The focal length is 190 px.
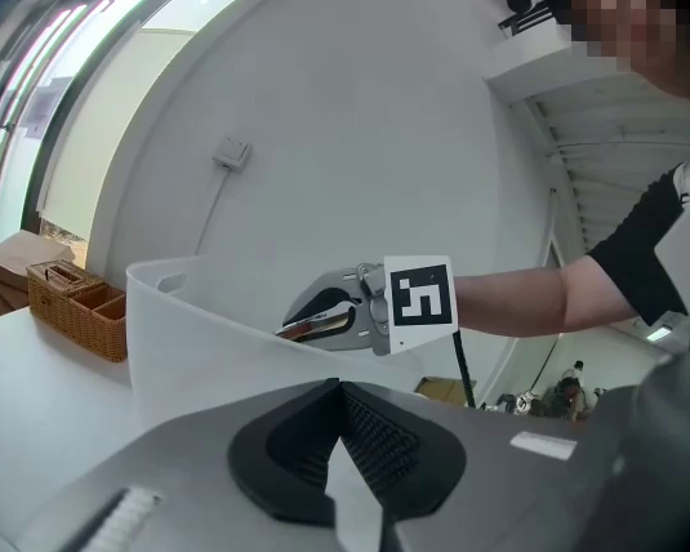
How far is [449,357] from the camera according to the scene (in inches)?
38.31

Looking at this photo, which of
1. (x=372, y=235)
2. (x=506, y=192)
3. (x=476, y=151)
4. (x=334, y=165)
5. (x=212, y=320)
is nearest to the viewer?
(x=212, y=320)

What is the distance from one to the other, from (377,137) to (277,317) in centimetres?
70.9

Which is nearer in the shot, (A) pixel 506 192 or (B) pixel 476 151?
(B) pixel 476 151

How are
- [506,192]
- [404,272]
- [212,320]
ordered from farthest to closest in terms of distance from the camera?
[506,192] > [404,272] > [212,320]

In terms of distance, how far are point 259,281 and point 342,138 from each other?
53.3 centimetres

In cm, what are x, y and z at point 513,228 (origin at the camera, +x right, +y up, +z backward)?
(106.4, 30.9, -100.1)

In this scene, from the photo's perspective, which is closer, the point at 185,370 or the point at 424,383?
the point at 185,370

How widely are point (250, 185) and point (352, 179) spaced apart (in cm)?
31.8

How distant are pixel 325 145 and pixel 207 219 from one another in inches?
16.76

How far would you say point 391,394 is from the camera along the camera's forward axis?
0.287 ft

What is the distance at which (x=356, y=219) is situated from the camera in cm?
63.9

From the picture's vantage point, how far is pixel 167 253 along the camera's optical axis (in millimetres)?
448

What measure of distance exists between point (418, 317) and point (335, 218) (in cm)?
50.7

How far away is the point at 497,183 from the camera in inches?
34.32

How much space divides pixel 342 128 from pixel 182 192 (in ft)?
1.744

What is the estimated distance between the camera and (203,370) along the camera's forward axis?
152 millimetres

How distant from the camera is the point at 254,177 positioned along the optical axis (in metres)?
0.505

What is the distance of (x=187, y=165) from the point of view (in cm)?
42.5

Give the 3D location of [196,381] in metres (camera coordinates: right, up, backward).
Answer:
(-0.152, -0.107, -0.153)

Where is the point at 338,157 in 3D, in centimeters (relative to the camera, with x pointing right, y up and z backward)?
(-1.9, 38.2, -57.9)

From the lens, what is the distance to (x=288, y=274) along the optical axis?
0.591 m

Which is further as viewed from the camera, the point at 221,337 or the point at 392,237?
the point at 392,237
